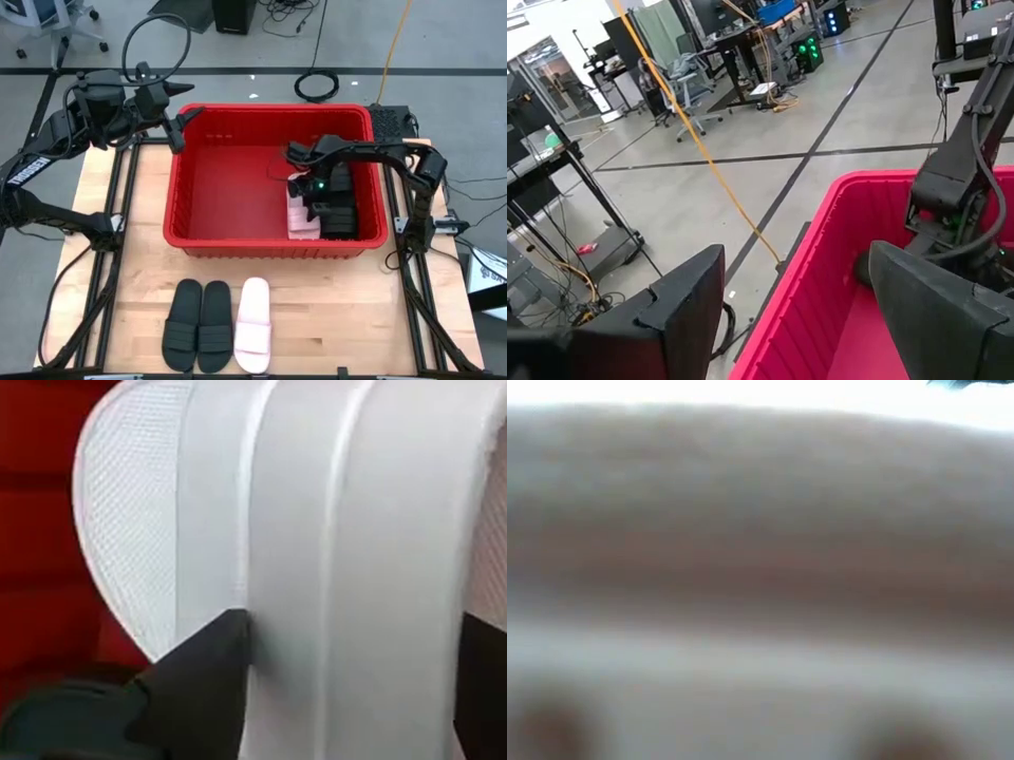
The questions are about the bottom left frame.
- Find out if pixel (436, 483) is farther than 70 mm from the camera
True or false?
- True
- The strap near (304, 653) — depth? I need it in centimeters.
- The camera is 11 cm from the strap near (304, 653).
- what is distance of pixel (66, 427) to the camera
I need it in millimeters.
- Its depth is about 174 mm.
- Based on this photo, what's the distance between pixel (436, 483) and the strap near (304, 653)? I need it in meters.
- Looks like 0.04 m.
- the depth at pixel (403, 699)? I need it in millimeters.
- Its depth is about 95 mm.
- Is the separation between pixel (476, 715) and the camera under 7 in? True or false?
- True
